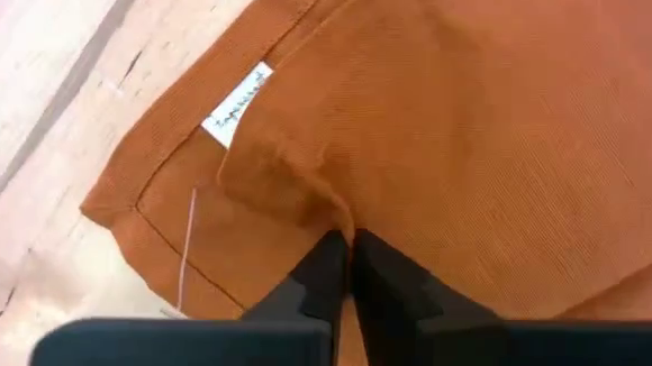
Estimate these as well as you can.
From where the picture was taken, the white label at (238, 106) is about 10.3cm away.
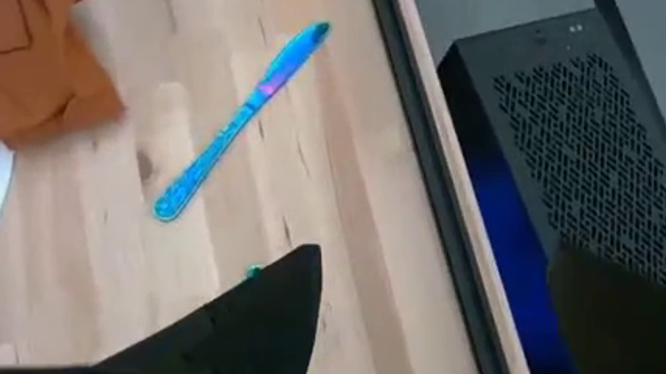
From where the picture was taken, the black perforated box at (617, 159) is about 62.6cm away.
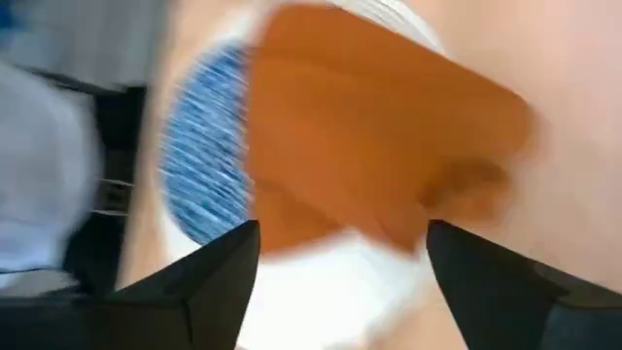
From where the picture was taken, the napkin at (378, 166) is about 23.3cm away.
